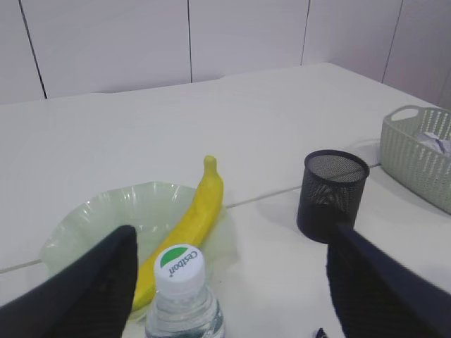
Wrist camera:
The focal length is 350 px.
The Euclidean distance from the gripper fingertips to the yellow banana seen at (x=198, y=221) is 12.5 inches.
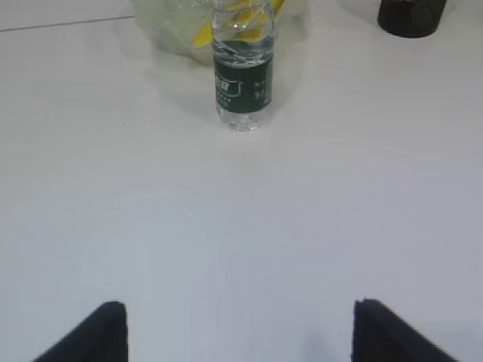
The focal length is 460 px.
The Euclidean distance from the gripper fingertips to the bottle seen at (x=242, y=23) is 13.7 inches.
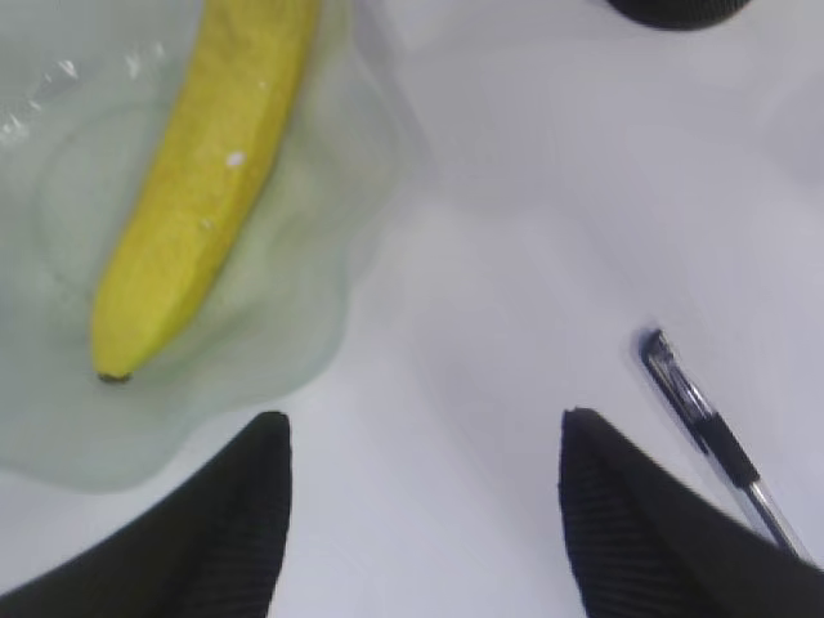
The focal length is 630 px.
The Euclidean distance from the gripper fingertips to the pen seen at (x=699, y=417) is 6.5 inches.
